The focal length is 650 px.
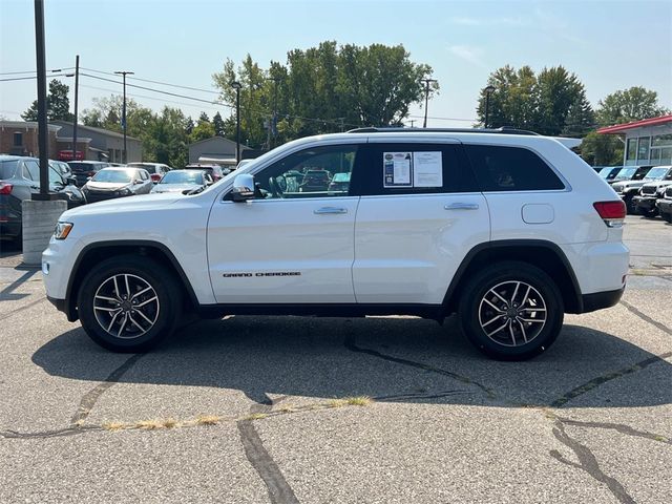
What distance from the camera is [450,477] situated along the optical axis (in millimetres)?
3453

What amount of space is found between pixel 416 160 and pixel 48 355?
361 cm

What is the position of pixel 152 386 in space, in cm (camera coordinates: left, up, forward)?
(137, -101, 484)

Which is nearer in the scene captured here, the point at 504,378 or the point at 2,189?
the point at 504,378

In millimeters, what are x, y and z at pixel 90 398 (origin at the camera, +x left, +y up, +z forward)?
(1745, -1042, 4609)

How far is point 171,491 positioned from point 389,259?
2.71m

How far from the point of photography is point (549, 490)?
3.31 meters

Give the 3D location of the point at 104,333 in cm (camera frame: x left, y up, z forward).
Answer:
(201, -71, 562)

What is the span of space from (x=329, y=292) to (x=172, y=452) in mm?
2089

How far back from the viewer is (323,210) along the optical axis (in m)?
5.39

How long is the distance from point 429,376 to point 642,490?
195 centimetres

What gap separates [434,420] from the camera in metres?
4.20

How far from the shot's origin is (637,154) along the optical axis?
4094 centimetres

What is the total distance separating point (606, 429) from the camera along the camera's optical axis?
4074 millimetres

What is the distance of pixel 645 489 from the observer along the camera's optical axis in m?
3.33

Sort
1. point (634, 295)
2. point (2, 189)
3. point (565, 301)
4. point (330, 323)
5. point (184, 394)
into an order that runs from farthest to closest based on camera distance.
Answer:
point (2, 189), point (634, 295), point (330, 323), point (565, 301), point (184, 394)

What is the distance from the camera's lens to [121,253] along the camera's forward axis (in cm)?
573

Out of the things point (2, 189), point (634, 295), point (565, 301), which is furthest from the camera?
point (2, 189)

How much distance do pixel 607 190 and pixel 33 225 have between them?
346 inches

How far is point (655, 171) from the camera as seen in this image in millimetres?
25328

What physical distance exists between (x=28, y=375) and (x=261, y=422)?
2168 millimetres

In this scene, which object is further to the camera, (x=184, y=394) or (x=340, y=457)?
(x=184, y=394)

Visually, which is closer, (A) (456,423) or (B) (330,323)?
(A) (456,423)
